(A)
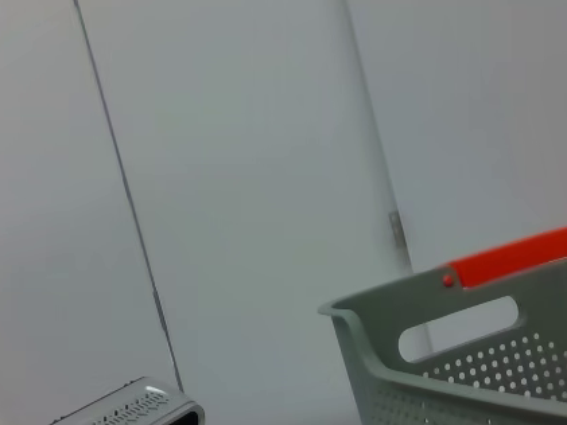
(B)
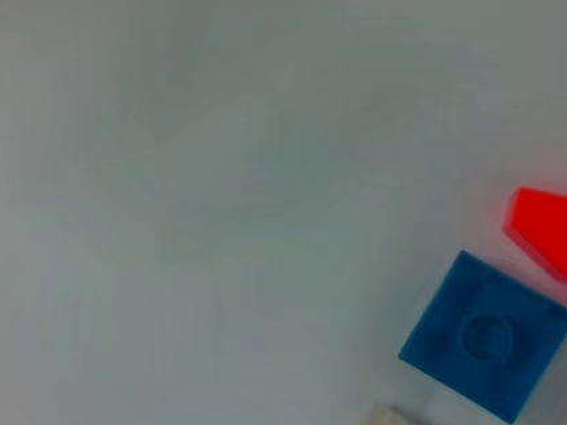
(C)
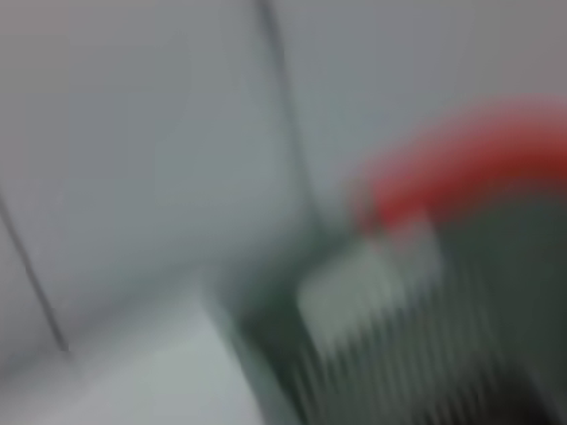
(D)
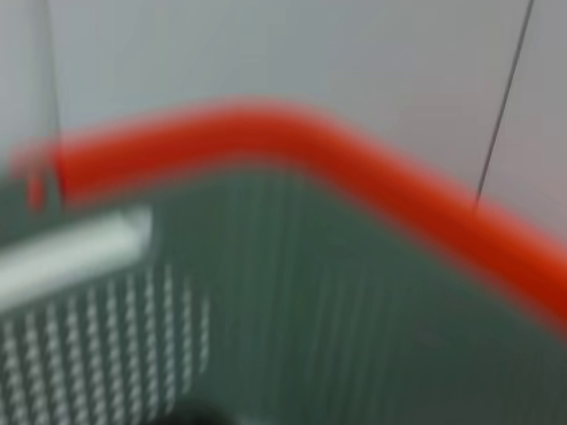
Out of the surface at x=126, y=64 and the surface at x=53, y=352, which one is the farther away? The surface at x=126, y=64
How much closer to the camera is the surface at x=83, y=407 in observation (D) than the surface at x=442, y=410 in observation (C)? 0.175 m
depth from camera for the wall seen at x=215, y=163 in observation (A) Approx. 0.976 m
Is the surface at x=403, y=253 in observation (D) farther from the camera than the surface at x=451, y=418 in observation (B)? Yes
